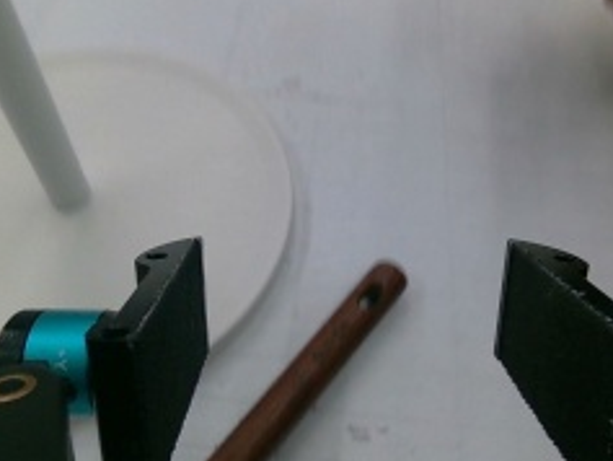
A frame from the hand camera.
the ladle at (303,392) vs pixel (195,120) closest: the ladle at (303,392)
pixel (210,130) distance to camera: 29.2 cm
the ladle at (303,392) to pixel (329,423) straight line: 2.0 cm
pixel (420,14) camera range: 37.4 cm
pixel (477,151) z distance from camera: 30.8 cm
